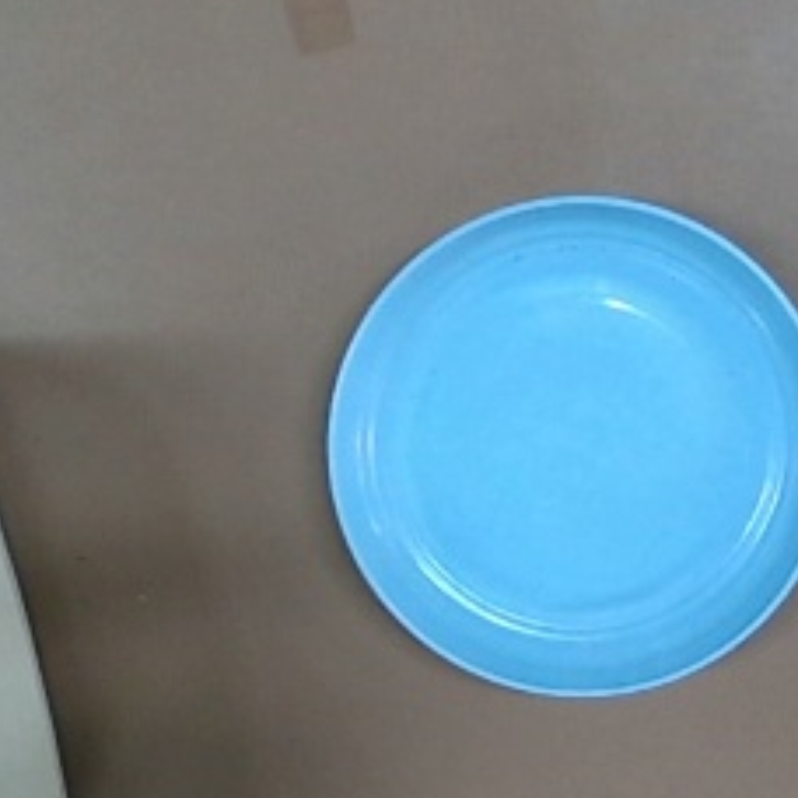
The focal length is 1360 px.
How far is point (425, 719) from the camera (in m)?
0.573
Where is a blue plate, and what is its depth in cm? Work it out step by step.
Pixel: (586, 421)
Edges: (405, 270), (759, 624)
Apparent span = √((759 − 405)² + (624 − 270)²) = 501 px
True span ≈ 19.8 cm
Depth = focal length × true span ÷ apparent span = 1360 × 19.8 ÷ 501 = 53.7 cm
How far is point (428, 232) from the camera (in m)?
0.543
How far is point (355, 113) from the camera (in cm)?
53.7
